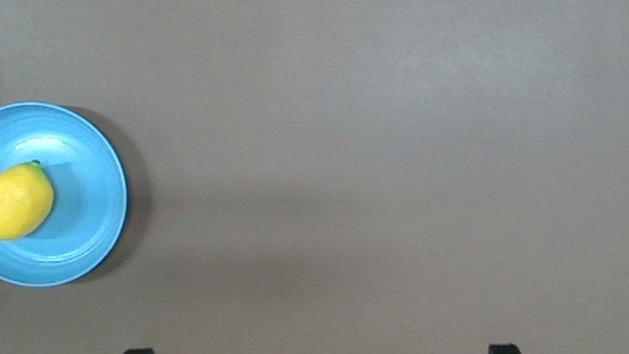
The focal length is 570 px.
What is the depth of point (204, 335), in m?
0.63
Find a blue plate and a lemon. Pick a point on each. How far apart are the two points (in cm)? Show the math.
Blue plate: pixel (83, 219), depth ≈ 61.6 cm
Lemon: pixel (12, 200), depth ≈ 56.9 cm
Gap across the image ≈ 5.6 cm
Depth gap = 61.6 - 56.9 = 4.7 cm
Straight-line distance = √(gap across the image² + depth gap²) = √(5.6² + 4.7²) = 7.3 cm
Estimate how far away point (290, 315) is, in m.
0.62
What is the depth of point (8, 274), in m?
0.61
